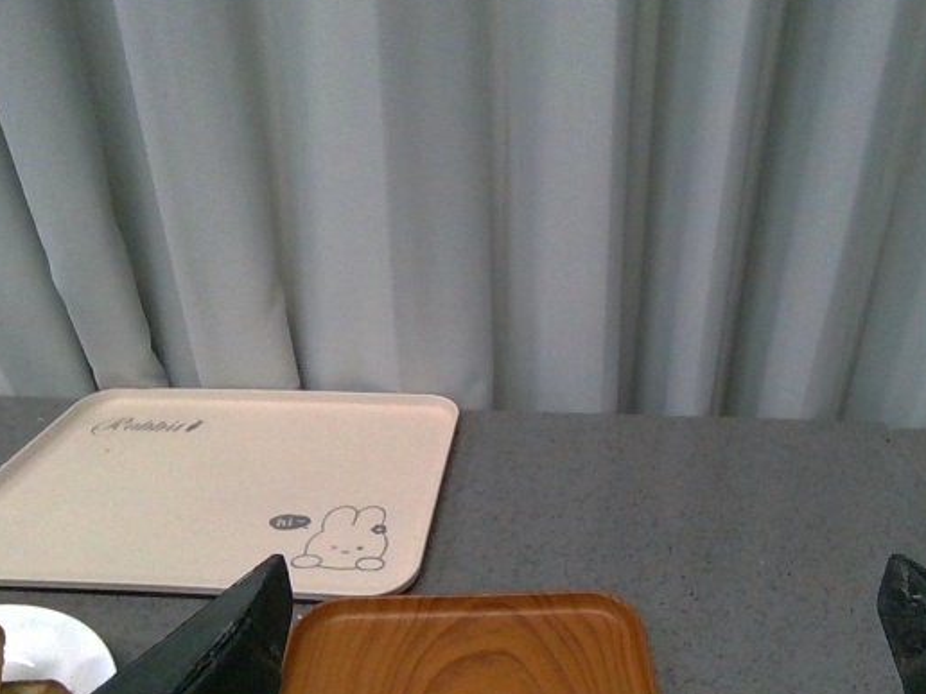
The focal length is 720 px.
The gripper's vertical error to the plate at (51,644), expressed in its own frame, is 259mm down.
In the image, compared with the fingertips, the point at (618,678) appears lower.
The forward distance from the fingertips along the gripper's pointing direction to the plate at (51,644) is 216mm.
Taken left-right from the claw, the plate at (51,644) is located 281mm left.
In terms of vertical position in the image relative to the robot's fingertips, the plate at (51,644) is further down.
